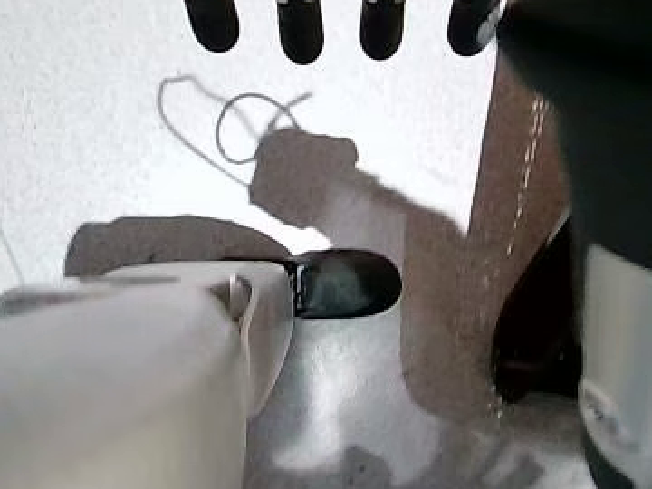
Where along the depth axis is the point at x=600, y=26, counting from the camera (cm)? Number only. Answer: 6.3
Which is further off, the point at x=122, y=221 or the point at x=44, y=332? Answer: point at x=122, y=221
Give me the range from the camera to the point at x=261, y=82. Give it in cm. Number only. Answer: 55.4
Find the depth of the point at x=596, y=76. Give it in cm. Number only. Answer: 6.7
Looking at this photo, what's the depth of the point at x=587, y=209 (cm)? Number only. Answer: 8.3
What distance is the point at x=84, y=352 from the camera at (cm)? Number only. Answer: 17.1
